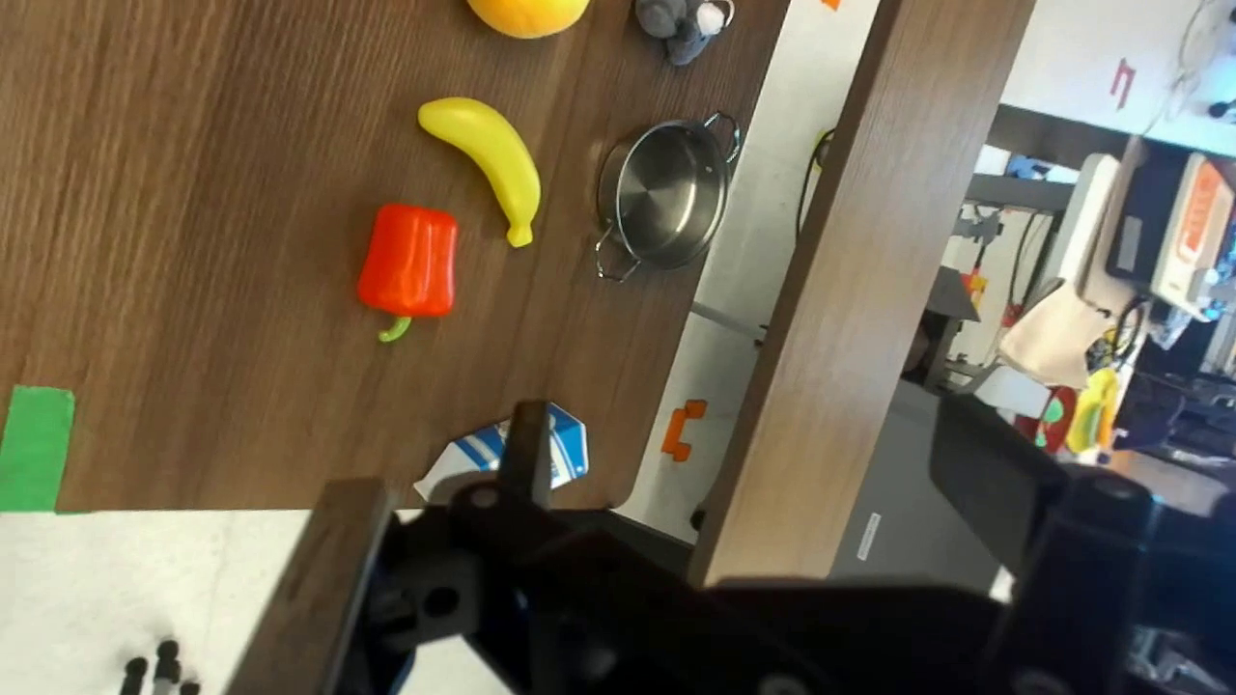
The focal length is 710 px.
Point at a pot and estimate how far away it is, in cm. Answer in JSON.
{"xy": [667, 172], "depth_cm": 48.7}
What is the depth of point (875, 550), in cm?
116.9
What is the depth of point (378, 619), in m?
0.099
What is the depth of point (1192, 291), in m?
1.183
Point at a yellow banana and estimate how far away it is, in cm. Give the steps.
Position in the image: (461, 122)
Endpoints: (446, 98), (534, 215)
Size in the image = √((534 - 446)² + (215 - 98)²) = 146 px
True size ≈ 7.8 cm
Distance from the camera = focal length · true size / size in the image = 710 · 7.8 / 146 = 37.9 cm
